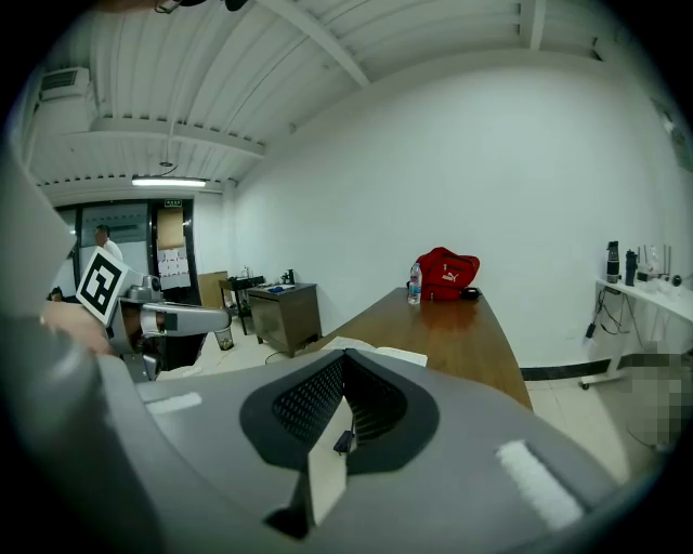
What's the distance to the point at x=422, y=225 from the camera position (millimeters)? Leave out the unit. 1053
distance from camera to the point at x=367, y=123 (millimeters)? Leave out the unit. 1130
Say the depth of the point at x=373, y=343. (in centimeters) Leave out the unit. 49.8
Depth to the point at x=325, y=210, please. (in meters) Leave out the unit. 1.528
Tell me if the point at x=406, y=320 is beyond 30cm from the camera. Yes.
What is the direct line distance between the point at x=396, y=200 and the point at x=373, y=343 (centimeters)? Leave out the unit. 103.5
